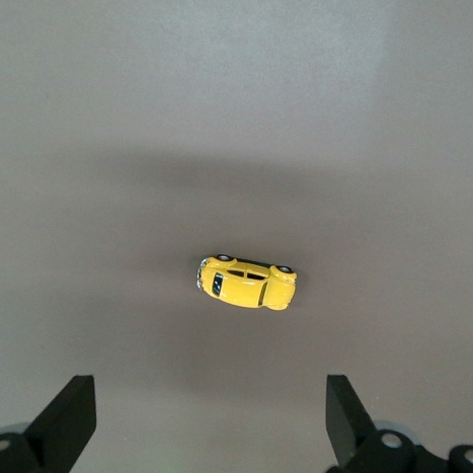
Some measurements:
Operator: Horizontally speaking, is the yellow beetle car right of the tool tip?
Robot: Yes
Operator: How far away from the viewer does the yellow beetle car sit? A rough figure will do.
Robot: 41 centimeters
